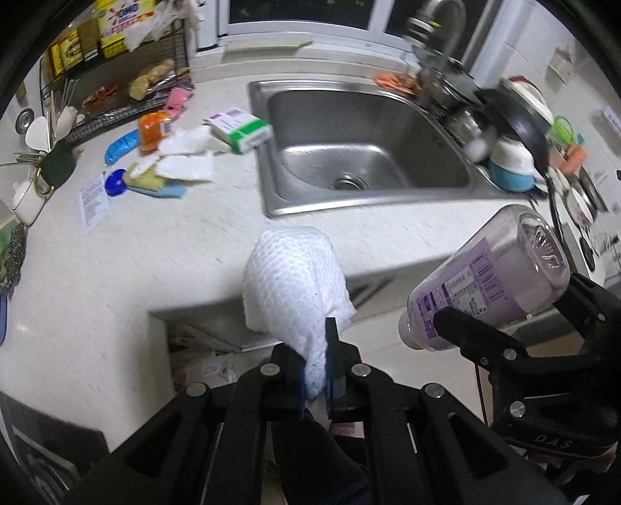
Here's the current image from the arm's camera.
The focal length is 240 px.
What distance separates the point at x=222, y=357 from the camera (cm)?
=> Somewhere near 69.4 centimeters.
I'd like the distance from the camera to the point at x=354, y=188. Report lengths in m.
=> Depth: 0.546 meters.
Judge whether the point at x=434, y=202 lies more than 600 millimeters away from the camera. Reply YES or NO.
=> NO
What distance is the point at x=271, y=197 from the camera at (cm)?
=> 27.0 centimeters from the camera.
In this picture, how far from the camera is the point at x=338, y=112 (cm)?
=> Estimated at 50.0 centimeters.
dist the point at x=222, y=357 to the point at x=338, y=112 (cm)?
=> Best guess: 79.6 centimeters.
